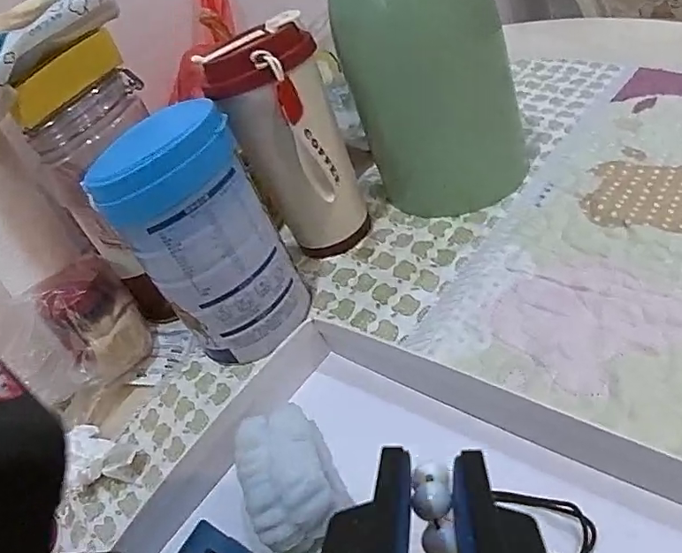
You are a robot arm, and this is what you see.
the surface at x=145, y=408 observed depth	40.5 centimeters
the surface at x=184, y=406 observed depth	38.9 centimeters
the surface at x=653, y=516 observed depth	20.8 centimeters
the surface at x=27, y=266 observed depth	43.6 centimeters
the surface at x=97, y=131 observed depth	38.6 centimeters
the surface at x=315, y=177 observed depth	39.0 centimeters
